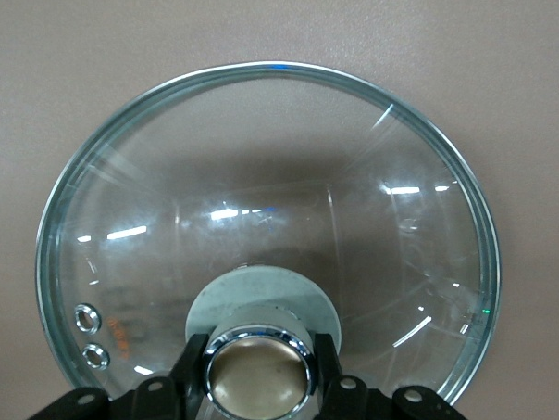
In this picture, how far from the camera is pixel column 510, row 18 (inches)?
6.3 in, roughly.
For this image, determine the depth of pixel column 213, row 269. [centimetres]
Looks like 18.8 cm.
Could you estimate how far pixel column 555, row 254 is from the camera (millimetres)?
Roughly 184 mm.
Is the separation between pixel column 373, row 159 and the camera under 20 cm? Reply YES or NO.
YES
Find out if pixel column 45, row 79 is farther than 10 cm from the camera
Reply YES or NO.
YES
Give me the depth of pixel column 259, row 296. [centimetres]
The depth is 15.3 cm.
